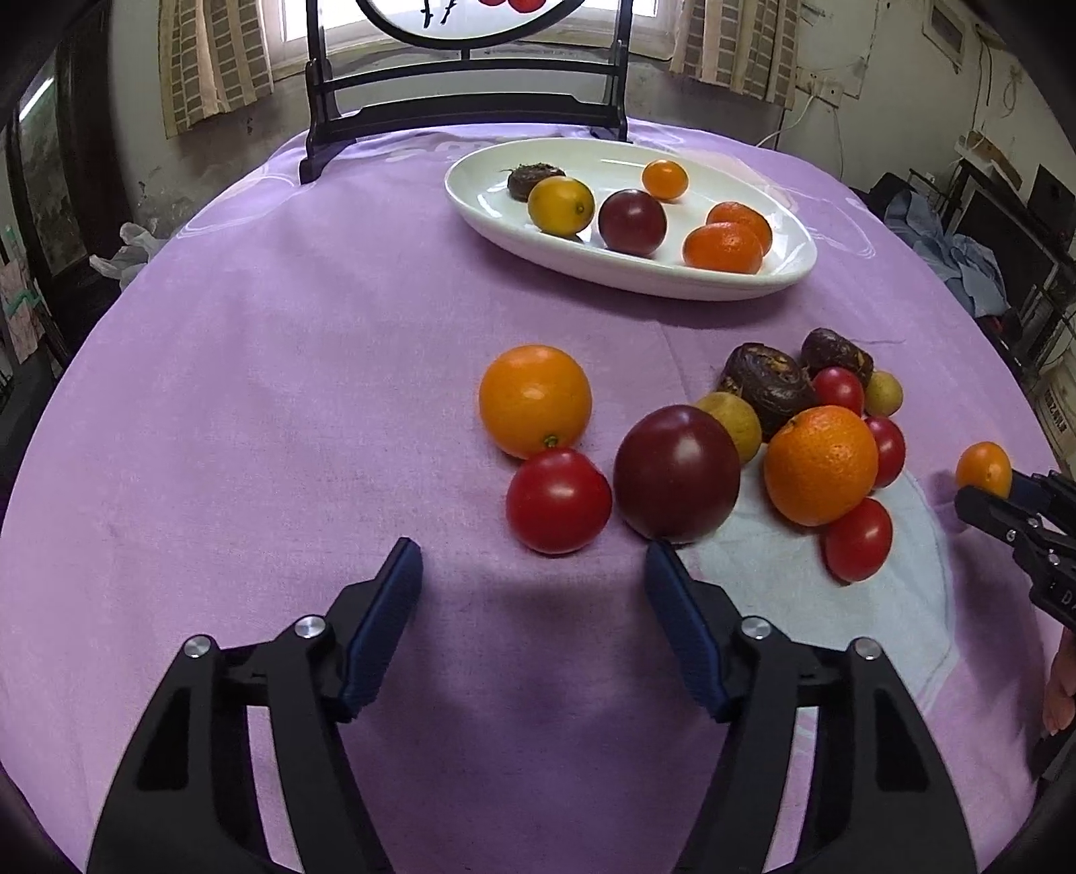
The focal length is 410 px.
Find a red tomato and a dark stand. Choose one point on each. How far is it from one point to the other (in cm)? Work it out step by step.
Red tomato: pixel (558, 505), depth ≈ 10.9 cm
Dark stand: pixel (330, 134), depth ≈ 34.2 cm
Difference in the image plane ≈ 45.0 cm
Depth difference = 34.2 − 10.9 = 23.3 cm
Straight-line distance = √(difference in the image plane² + depth difference²) = √(45.0² + 23.3²) = 50.7 cm
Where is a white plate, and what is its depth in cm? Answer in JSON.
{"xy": [476, 183], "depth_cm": 24.8}
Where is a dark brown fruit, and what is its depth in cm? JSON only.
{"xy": [678, 462], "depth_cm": 10.7}
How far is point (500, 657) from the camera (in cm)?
10.5
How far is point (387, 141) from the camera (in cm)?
37.9
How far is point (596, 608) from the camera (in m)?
0.11
